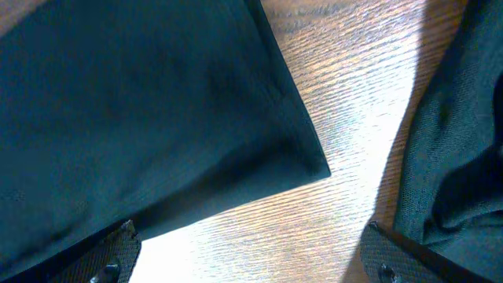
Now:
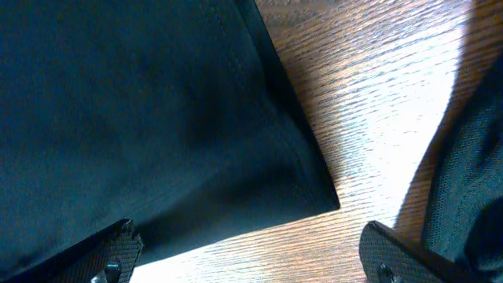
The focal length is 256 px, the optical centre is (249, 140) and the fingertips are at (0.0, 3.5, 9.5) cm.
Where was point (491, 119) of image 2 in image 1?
[441, 100]
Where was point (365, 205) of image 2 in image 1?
[353, 178]
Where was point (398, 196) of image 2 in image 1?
[379, 170]
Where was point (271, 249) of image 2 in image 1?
[274, 221]
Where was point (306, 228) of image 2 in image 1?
[304, 200]
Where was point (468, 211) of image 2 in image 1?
[433, 179]
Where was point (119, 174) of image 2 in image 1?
[149, 152]
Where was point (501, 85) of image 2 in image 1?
[446, 75]
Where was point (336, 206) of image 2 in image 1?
[329, 178]
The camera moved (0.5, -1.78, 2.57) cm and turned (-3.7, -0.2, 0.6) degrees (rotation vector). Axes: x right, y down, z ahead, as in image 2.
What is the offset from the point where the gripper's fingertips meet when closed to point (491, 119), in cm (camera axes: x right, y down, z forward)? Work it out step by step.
In image 1: (441, 100)
Lens distortion: small
Corrected for the turn = (441, 100) rotated by (3.7, 0.2, -0.6) degrees = (444, 81)
Disparity in x = 444 − 491 = -47 px
Pixels from centre = 444 − 249 = 195 px
Depth = (focal length × move right − pixels from centre × move ahead) / disparity = (256 × 0.5 − 195 × 2.57) / (-47) = (128 − 501.15) / (-47) = -373.15 / (-47) = 7.9 cm
Right of the camera = (x − centre x) × depth / focal length = (491 − 249) × 7.9 / 256 = 7.5 cm
Down from the camera = (y − centre y) × depth / focal length = (119 − 140) × 7.9 / 256 = -0.6 cm
From the fingertips = (right, down, depth) − fingertips = (7.5, -0.6, 7.9) − (0.0, 3.5, 9.5) = (7.5, -4.1, -1.6) cm
Between the fingers? no
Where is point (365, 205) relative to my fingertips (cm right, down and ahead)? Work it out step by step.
In image 1: (353, 178)
Lens distortion: small
Corrected for the turn = (353, 178) rotated by (3.7, 0.2, -0.6) degrees = (354, 160)
Disparity in y = 160 − 205 = -45 px
Pixels from centre = 160 − 140 = 20 px
Depth = (focal length × move down − pixels from centre × move ahead) / disparity = (256 × (-1.78) − 20 × 2.57) / (-45) = (-455.68 − 51.4) / (-45) = -507.08 / (-45) = 11.3 cm
Right of the camera = (x − centre x) × depth / focal length = (365 − 249) × 11.3 / 256 = 5.1 cm
Down from the camera = (y − centre y) × depth / focal length = (205 − 140) × 11.3 / 256 = 2.9 cm
From the fingertips = (right, down, depth) − fingertips = (5.1, 2.9, 11.3) − (0.0, 3.5, 9.5) = (5.1, -0.6, 1.8) cm
Between the fingers? no
